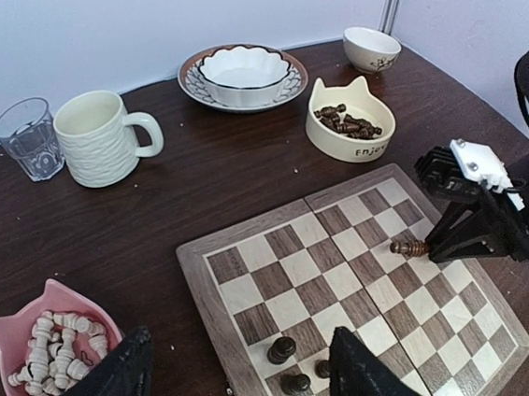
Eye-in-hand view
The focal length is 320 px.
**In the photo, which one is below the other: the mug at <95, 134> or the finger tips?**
the finger tips

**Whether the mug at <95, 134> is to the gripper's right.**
no

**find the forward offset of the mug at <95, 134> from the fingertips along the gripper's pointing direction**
about 246 millimeters

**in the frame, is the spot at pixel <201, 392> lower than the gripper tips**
yes

